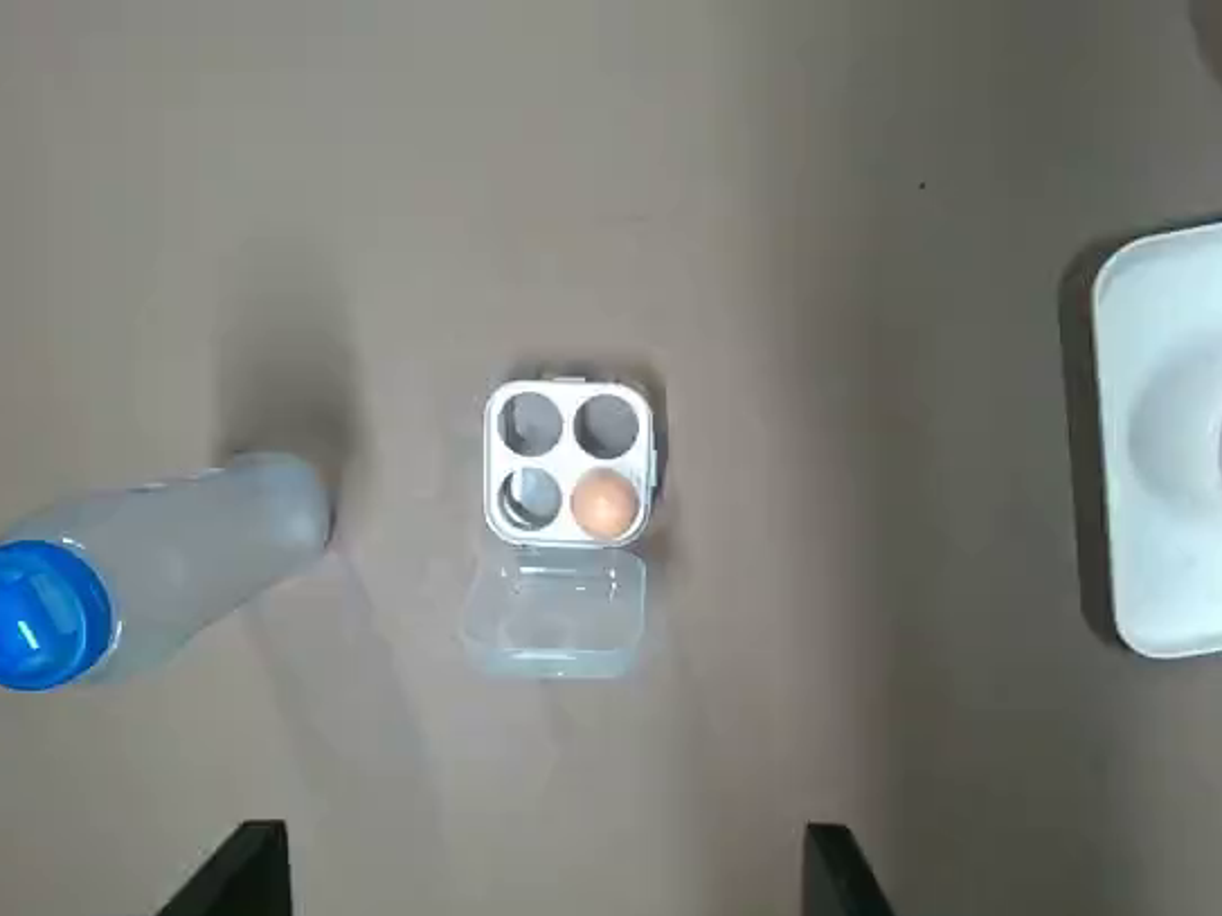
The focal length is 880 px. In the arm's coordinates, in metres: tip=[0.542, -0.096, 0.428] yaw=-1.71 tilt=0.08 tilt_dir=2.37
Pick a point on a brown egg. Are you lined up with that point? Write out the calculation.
Brown egg: at (606, 500)
Going straight down, the gripper lands at: (625, 515)
Error right in the image: about -0.011 m
Error up in the image: about 0.009 m
Image right, in the arm's axes = (cos(yaw), sin(yaw)) = (cos(-1.71), sin(-1.71)) = (-0.139, -0.990)
Image up, in the arm's axes = (-sin(yaw), cos(yaw)) = (0.990, -0.139)
Move = error right * image right + error up * image up = -0.011 * (-0.139, -0.990) + 0.009 * (0.990, -0.139) = (0.010, 0.010) m
New position = tip + move = (0.542, -0.096) + (0.010, 0.010) = (0.552, -0.086) m
Distance to move = sqrt(0.010^2 + 0.010^2) = 0.014 m
Lined up (within 0.02 m)? 0.014 < 0.02, so yes
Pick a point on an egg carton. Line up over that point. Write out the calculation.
Egg carton: at (552, 428)
Going straight down, the gripper lands at: (625, 515)
Error right in the image: about -0.047 m
Error up in the image: about 0.051 m
Image right, in the arm's axes = (cos(yaw), sin(yaw)) = (cos(-1.71), sin(-1.71)) = (-0.139, -0.990)
Image up, in the arm's axes = (-sin(yaw), cos(yaw)) = (0.990, -0.139)
Move = error right * image right + error up * image up = -0.047 * (-0.139, -0.990) + 0.051 * (0.990, -0.139) = (0.057, 0.039) m
New position = tip + move = (0.542, -0.096) + (0.057, 0.039) = (0.599, -0.057) m
Distance to move = sqrt(0.057^2 + 0.039^2) = 0.069 m
Lined up already (within 0.02 m)? 0.069 >= 0.02, so no
